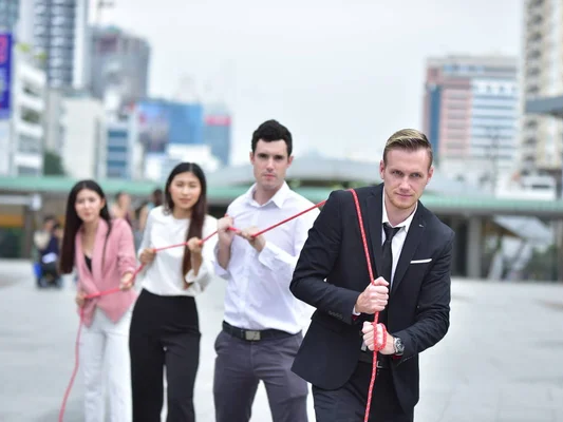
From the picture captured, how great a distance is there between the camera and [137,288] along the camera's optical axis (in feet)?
64.6

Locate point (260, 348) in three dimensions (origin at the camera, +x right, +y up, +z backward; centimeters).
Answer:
(-10, -62, -492)

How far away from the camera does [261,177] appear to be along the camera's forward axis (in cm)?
499

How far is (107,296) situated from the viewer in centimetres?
608

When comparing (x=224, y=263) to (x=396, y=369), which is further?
(x=224, y=263)

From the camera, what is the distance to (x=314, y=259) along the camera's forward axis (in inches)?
142

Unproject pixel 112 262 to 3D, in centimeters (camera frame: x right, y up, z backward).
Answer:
(-96, -29, -621)

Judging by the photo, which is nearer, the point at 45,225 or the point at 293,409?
the point at 293,409

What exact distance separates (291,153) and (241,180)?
43153 mm

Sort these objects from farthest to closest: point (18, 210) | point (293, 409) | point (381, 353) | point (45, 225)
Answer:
point (18, 210), point (45, 225), point (293, 409), point (381, 353)

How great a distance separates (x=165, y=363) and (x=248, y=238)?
1.16 meters

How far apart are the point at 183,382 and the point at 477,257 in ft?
117

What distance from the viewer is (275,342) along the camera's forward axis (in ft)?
16.2

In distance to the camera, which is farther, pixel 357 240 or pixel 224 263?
pixel 224 263

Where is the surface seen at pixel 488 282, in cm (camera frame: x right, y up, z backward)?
(704, -242, -3694)

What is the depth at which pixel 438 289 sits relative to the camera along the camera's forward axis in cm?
358

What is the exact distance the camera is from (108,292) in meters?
6.10

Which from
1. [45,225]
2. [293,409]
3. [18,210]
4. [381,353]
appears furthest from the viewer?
[18,210]

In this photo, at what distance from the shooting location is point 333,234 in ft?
11.8

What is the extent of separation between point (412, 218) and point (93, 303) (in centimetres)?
293

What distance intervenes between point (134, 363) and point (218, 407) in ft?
2.63

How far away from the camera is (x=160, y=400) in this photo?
570cm

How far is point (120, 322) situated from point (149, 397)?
1.96ft
